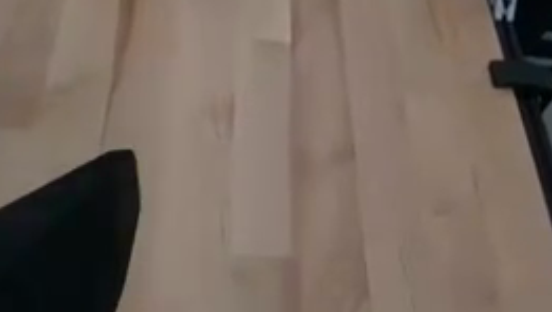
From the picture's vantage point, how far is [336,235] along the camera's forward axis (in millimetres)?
479

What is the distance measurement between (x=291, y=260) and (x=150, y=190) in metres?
0.106

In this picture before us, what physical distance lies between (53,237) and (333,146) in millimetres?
446

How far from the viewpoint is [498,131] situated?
553mm

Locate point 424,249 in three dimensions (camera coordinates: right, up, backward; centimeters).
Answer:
(10.5, -6.5, -48.4)

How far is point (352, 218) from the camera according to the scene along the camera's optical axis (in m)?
0.488

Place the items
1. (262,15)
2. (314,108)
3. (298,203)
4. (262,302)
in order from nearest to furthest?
1. (262,302)
2. (298,203)
3. (314,108)
4. (262,15)

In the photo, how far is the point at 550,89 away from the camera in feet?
1.907

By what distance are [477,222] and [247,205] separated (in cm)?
17.0

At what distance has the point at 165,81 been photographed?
52.5cm

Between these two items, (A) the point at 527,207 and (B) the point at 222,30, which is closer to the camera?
(A) the point at 527,207

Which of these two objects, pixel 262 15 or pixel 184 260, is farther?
pixel 262 15

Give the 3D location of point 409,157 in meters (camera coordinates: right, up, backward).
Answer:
(0.104, 0.000, -0.525)

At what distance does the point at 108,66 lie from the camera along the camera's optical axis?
52.4 centimetres

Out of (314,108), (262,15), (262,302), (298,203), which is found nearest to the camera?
(262,302)

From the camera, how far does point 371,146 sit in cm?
52.4

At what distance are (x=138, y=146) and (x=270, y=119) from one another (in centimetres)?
10.0

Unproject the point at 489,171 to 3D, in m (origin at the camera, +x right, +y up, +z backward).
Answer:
(0.168, -0.012, -0.530)

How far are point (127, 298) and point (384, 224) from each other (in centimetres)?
18.0

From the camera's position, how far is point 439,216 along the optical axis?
0.501m

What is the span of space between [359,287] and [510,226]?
132 millimetres

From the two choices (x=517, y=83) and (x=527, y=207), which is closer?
(x=527, y=207)

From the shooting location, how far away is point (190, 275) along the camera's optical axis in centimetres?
44.7
